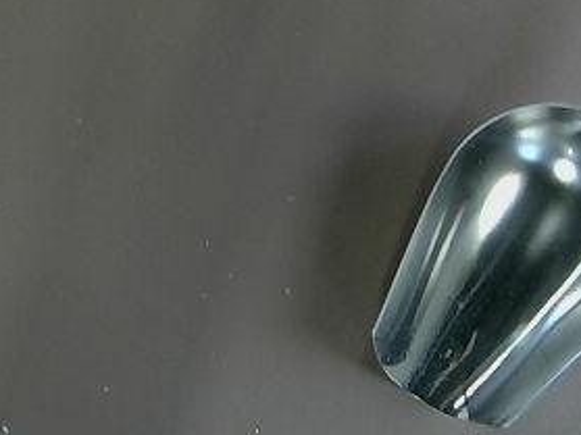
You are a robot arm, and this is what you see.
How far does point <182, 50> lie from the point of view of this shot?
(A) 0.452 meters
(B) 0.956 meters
A
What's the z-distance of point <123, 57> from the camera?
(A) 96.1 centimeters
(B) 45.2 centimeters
B
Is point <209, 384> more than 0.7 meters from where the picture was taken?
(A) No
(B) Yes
A
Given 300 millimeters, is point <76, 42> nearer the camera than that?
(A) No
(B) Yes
A
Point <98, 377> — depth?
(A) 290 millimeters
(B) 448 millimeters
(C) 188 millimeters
B
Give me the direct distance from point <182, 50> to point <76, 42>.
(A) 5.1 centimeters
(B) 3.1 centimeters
A
